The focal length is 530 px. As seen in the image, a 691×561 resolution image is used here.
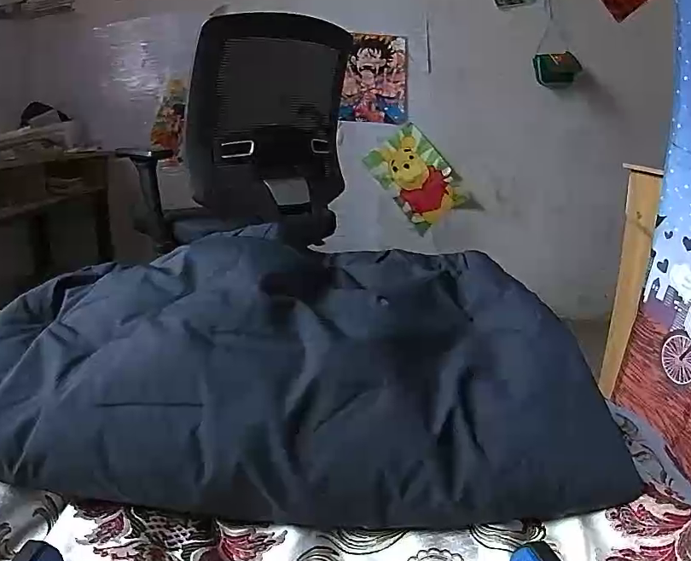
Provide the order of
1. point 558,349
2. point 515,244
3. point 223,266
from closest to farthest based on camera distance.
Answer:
1. point 558,349
2. point 223,266
3. point 515,244

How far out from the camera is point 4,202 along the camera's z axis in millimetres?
1235

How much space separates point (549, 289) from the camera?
2.230 metres

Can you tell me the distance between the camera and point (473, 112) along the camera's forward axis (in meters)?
2.040

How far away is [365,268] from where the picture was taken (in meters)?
0.505

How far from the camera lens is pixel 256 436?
0.291 metres

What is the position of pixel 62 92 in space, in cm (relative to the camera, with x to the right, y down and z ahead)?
(-114.6, -86.8, 190.6)

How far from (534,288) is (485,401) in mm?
2050

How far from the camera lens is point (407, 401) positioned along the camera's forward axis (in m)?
0.309

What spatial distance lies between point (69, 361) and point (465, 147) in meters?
1.963

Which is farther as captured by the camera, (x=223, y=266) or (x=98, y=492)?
(x=223, y=266)

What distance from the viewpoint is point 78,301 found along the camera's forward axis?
1.462 feet

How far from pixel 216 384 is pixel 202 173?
93.6 centimetres

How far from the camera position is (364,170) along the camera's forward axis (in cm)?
208.2

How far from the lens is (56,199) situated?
153.5 cm

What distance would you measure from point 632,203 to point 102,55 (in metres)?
2.007

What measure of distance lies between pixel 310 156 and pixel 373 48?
913 mm

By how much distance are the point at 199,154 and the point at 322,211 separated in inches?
13.78

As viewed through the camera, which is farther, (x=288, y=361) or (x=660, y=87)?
(x=660, y=87)

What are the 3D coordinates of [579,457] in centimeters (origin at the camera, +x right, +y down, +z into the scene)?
(14.7, 10.0, 28.6)

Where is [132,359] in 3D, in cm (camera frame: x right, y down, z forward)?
(-14.2, 5.0, 32.8)

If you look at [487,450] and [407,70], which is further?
[407,70]

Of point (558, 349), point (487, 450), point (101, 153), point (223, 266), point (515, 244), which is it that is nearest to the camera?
point (487, 450)
